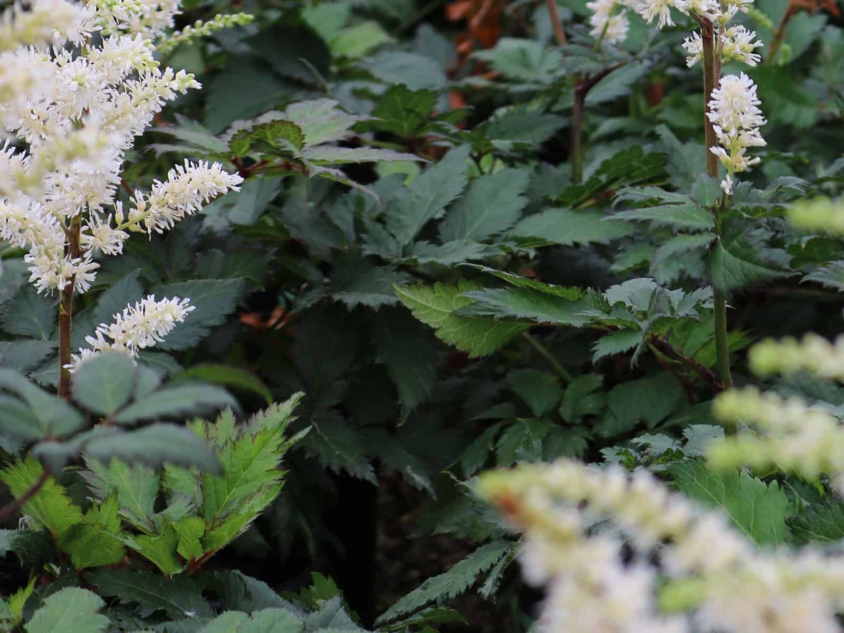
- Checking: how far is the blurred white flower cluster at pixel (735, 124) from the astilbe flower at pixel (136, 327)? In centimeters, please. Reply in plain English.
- The vector from the blurred white flower cluster at pixel (735, 124) to the astilbe flower at pixel (136, 327) has a length of 26.8 cm.
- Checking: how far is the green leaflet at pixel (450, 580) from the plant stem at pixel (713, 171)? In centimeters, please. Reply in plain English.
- The vector from the green leaflet at pixel (450, 580) to the plant stem at pixel (713, 171) has a length of 21.7 cm.
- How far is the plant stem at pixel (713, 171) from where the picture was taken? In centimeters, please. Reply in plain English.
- The plant stem at pixel (713, 171) has a depth from the camera of 58.3 cm.
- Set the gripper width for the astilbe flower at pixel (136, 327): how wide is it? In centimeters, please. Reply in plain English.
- Width-wise, the astilbe flower at pixel (136, 327) comes in at 1.9 cm.
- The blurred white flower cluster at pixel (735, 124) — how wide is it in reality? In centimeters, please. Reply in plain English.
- The span of the blurred white flower cluster at pixel (735, 124) from edge to edge is 2.2 cm.
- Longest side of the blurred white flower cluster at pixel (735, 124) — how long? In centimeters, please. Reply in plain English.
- The maximum extent of the blurred white flower cluster at pixel (735, 124) is roughly 4.9 cm.
